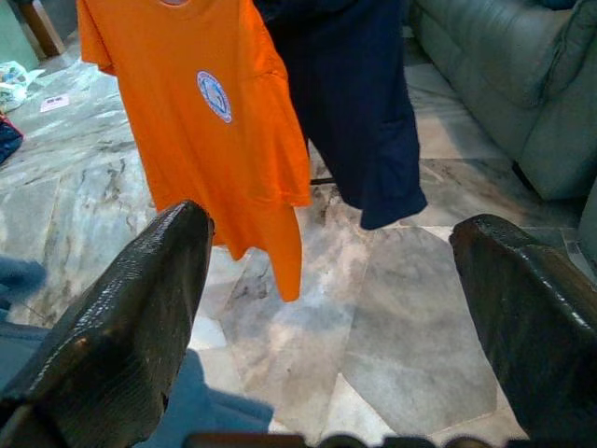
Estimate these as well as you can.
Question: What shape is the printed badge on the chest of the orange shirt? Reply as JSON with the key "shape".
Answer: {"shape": "round"}

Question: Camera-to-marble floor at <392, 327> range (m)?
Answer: Estimated at 0.79 meters.

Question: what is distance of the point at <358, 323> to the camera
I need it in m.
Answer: Maybe 0.80 meters.

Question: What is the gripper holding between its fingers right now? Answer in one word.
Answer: Nothing

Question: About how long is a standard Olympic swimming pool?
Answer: About 50 metres

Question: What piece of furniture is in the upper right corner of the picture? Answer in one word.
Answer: Sofa

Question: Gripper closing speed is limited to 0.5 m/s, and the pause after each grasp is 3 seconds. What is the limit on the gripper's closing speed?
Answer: The gripper's closing speed is limited to 0.5 m/s.

